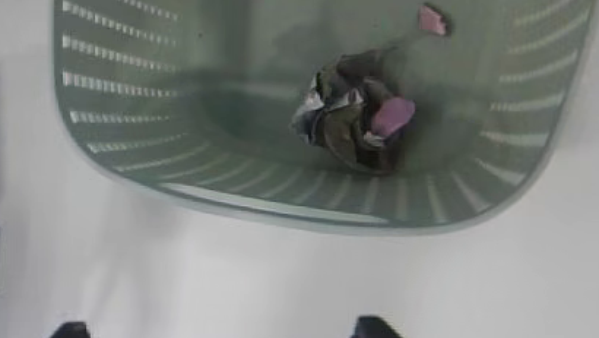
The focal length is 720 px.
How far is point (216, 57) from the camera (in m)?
0.301
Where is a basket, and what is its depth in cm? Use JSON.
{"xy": [196, 29], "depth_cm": 30.1}
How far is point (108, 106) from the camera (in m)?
0.249
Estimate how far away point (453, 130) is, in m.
0.275
